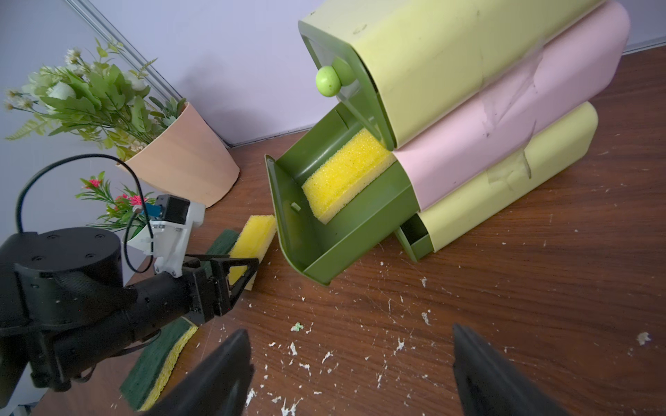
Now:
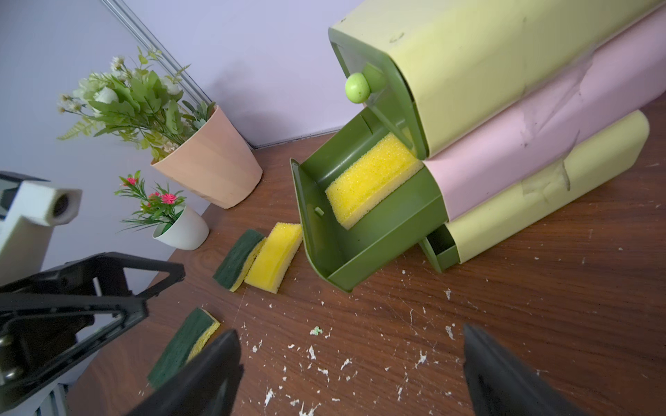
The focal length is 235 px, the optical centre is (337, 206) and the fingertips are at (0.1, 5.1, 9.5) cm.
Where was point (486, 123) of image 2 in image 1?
[450, 114]
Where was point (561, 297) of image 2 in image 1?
[526, 278]
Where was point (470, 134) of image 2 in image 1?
[435, 125]
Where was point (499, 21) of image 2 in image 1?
[455, 15]
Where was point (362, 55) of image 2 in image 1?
[329, 47]
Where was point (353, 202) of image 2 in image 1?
[329, 196]
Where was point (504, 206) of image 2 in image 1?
[472, 195]
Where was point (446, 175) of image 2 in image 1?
[415, 166]
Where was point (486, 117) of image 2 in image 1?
[449, 107]
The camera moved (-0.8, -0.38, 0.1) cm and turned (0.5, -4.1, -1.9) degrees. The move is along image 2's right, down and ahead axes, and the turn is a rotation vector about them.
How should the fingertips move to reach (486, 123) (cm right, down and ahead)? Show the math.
Match in image 1: (450, 114)
Lens distortion: small
With the camera's turn undone = (450, 114) rotated by (-0.5, 4.1, 1.9) degrees = (474, 117)
Parallax in x = 474 - 486 = -12 px
Pixels from centre = 474 - 337 = 137 px
Depth = (focal length · move right - pixels from centre · move ahead) / parallax = (235 · (-0.8) - 137 · 0.1) / (-12) = (-188 - 13.7) / (-12) = -201.7 / (-12) = 16.8 cm
Right of the camera ≈ 10.7 cm
Down from the camera ≈ -5.6 cm
Offset = (right, down, depth) - fingertips = (10.7, -5.6, 16.8) - (0.1, 5.1, 9.5) = (10.6, -10.7, 7.3) cm
Between the fingers? no
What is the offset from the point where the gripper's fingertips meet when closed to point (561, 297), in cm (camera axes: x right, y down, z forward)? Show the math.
Match in image 1: (526, 278)
Lens distortion: small
With the camera's turn undone = (526, 278) rotated by (-0.5, 4.1, 1.9) degrees = (553, 292)
Parallax in x = 553 - 561 = -8 px, too small to triangulate
Depth ≈ 22.1 cm
Right of the camera ≈ 21.2 cm
Down from the camera ≈ 8.1 cm
Offset = (right, down, depth) - fingertips = (21.2, 8.1, 22.1) - (0.1, 5.1, 9.5) = (21.1, 3.0, 12.6) cm
Between the fingers? no
